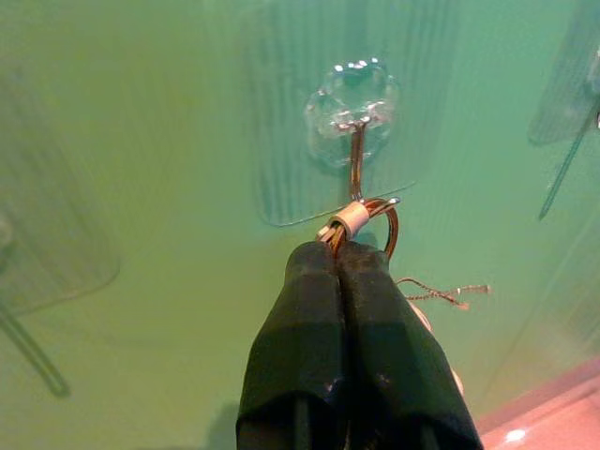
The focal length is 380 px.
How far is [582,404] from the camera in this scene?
858mm

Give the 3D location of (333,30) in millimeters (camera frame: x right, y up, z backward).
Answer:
(9, 55, -105)

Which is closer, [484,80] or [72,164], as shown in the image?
[72,164]

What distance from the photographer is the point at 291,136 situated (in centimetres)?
12.0

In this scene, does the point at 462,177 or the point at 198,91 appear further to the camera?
the point at 462,177

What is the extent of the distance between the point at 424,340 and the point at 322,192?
8.1cm

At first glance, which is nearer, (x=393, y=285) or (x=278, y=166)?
(x=393, y=285)

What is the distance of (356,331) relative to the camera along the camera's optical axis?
6.4 cm

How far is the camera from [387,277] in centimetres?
7.7

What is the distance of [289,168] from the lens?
12.7 centimetres

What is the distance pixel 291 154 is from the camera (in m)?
0.12

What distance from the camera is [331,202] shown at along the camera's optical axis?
0.14 m

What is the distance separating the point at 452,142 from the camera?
0.500ft

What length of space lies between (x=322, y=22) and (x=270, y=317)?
80 mm

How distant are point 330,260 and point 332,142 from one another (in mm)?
53

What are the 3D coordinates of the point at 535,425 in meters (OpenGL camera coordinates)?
(0.508, -0.432, -0.825)

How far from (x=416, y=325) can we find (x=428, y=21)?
0.315 feet

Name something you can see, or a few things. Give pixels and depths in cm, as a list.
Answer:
- keys [367, 218]: 10.5 cm
